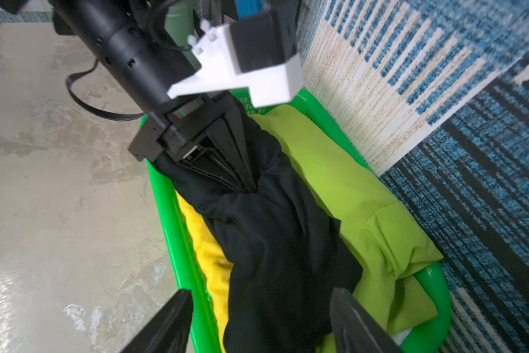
[request] Which direction, left or right, aligns the end effector with the green tray seen at (424, 341)?
[reply] right
[request] Which direction, left or right, aligns the end effector with the black fabric seen at (279, 240)?
[reply] right
[request] Which direction, left or right, aligns the end effector with the lime-green cloth seen at (386, 240)?
[reply] right
[request] If I want the jaws centered on the green tray seen at (424, 341) vertically in the wrist view, how far up or down do I go?
[reply] down by 12.6 centimeters
